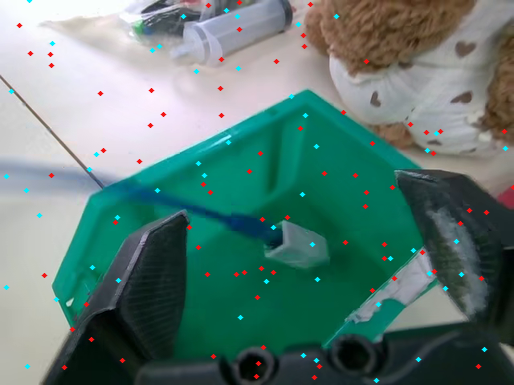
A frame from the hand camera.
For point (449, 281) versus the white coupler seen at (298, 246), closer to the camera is point (449, 281).
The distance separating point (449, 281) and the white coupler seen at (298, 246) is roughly 108 millimetres.
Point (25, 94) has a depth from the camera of 318 millimetres.
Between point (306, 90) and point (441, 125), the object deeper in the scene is point (441, 125).
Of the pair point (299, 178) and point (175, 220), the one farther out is point (299, 178).
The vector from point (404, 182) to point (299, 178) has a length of 134 millimetres.
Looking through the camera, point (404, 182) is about 98 millimetres away.
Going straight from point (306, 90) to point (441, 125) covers 113 millimetres.
